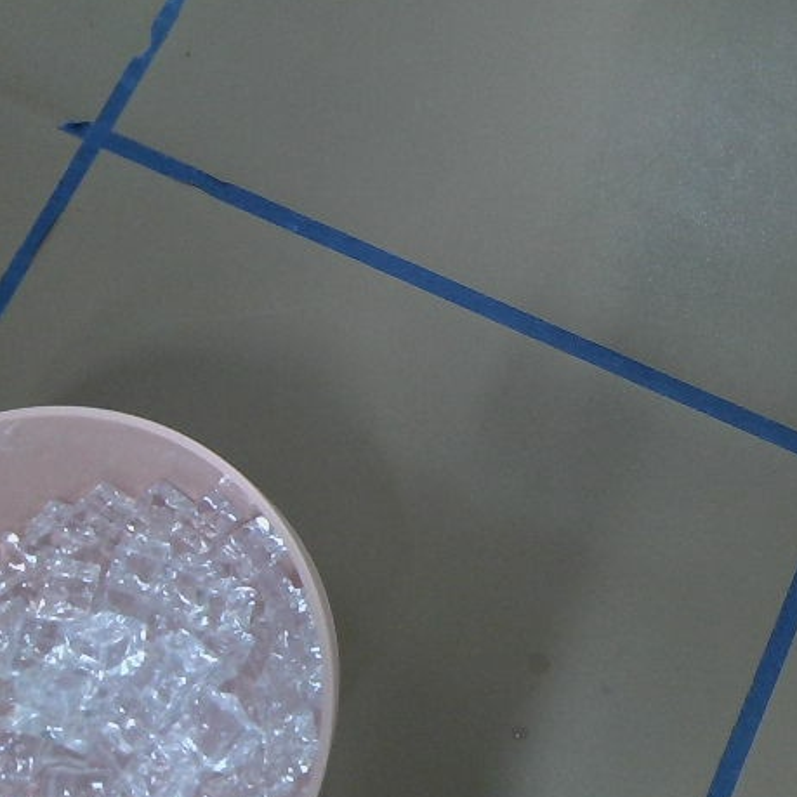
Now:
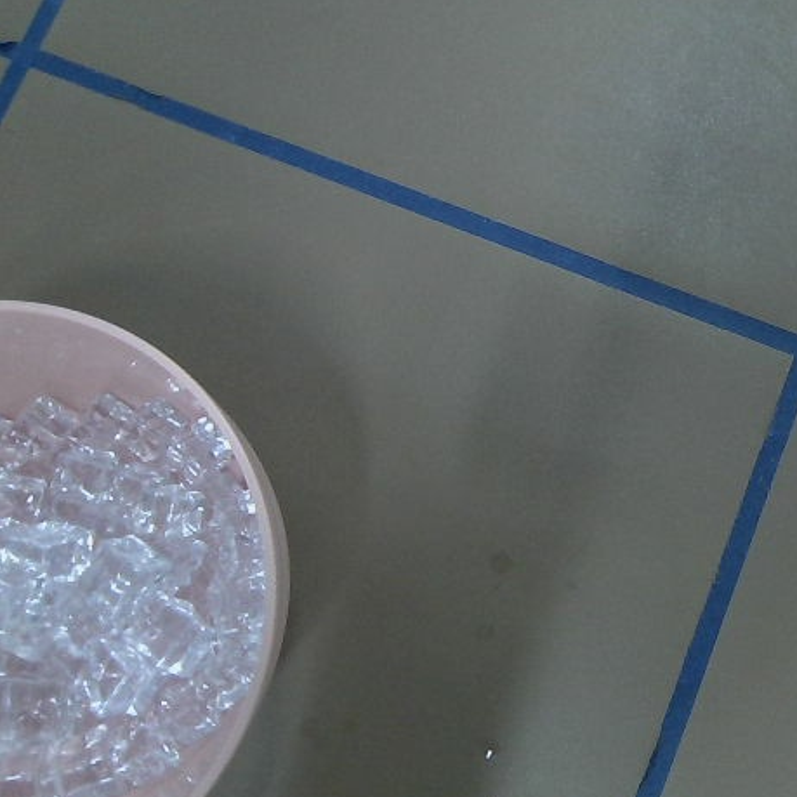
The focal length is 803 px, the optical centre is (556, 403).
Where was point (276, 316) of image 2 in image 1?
[330, 407]
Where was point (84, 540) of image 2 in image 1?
[138, 635]
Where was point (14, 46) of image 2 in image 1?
[88, 126]
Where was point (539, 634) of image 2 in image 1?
[573, 738]
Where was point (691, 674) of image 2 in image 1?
[723, 786]
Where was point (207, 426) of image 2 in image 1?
[262, 523]
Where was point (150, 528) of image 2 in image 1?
[202, 624]
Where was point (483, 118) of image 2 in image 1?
[540, 221]
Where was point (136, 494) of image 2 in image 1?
[190, 588]
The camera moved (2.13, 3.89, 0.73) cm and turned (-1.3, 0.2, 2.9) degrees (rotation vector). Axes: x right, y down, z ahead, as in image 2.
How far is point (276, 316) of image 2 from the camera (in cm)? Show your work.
Same point in image 1: (330, 407)
Lens distortion: small
Without the rotation = (330, 407) rotated by (1.3, -0.2, -2.9) degrees = (327, 400)
Disparity in y = 400 − 316 = 84 px
Pixels from centre = 400 − 403 = -3 px
Depth = (focal length × move down − pixels from centre × move ahead) / disparity = (803 × 3.89 − (-3) × 0.73) / 84 = (3123.67 − (-2.19)) / 84 = 3125.86 / 84 = 37.2 cm
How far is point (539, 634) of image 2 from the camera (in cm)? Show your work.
Same point in image 1: (573, 738)
Lens distortion: small
Without the rotation = (573, 738) rotated by (1.3, -0.2, -2.9) degrees = (586, 716)
Disparity in y = 716 − 634 = 82 px
Pixels from centre = 716 − 403 = 313 px
Depth = (focal length × move down − pixels from centre × move ahead) / disparity = (803 × 3.89 − 313 × 0.73) / 82 = (3123.67 − 228.49) / 82 = 2895.18 / 82 = 35.3 cm
